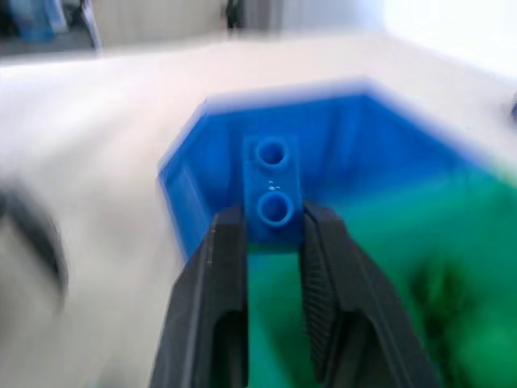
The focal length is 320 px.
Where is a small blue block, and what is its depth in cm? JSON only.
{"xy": [273, 206], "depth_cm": 8.9}
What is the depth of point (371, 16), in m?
0.81
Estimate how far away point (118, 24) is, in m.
0.85
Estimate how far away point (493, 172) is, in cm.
17.6
